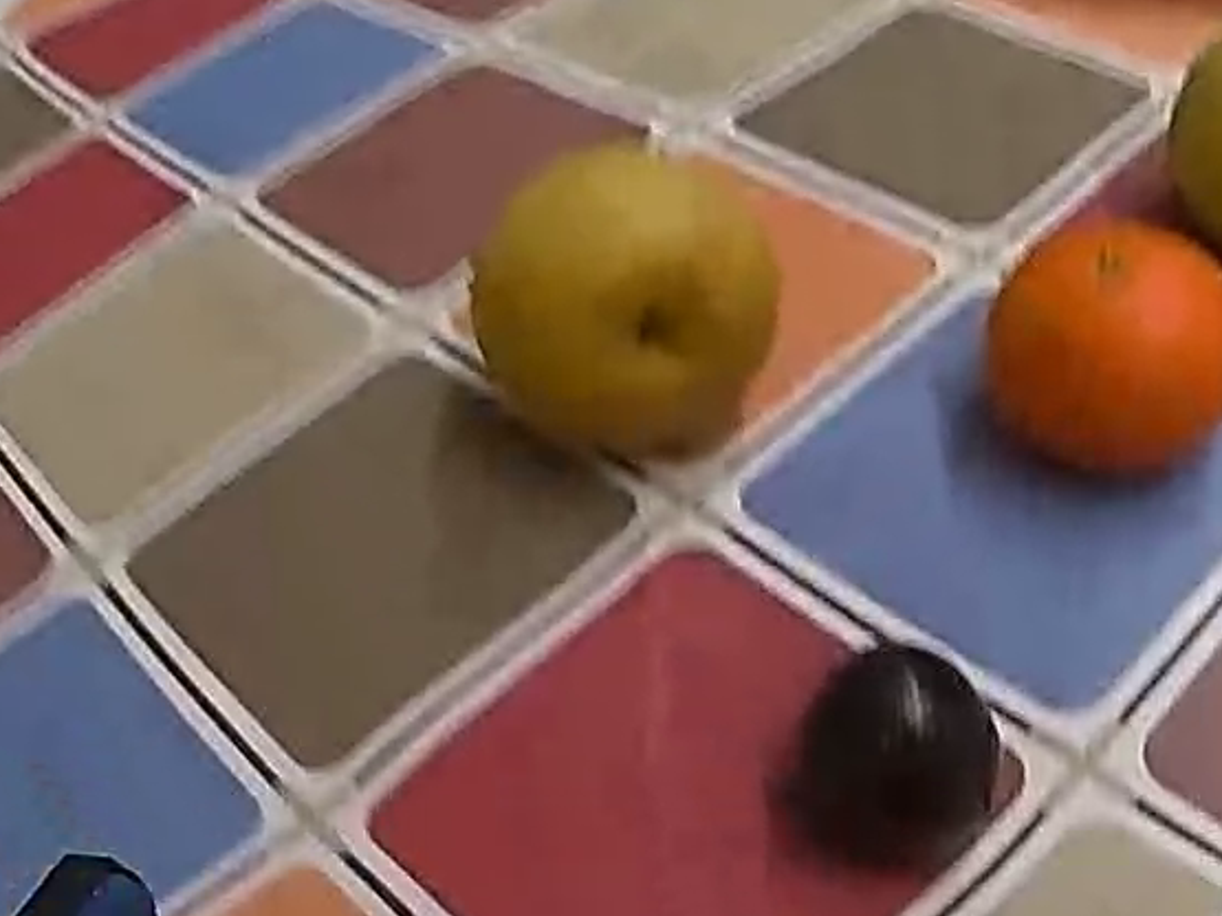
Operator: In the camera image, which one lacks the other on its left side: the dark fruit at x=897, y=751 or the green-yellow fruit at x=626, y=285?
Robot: The green-yellow fruit
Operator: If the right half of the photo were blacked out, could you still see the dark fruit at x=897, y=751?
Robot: No
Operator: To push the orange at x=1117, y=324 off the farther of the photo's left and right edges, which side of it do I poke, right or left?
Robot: Right
